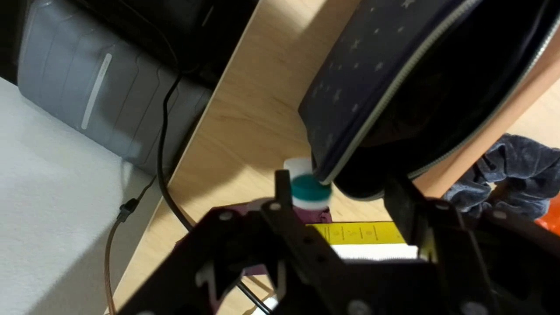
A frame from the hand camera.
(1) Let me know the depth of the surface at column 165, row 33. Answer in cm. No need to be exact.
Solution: 78 cm
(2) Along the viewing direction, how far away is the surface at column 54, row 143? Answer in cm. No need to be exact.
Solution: 92 cm
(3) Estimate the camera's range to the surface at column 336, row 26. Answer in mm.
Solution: 243 mm
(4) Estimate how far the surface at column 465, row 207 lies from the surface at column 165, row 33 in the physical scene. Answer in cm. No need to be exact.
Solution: 76 cm
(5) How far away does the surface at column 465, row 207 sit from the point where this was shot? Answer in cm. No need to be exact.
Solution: 27 cm
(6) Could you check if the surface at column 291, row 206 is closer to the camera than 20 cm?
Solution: Yes
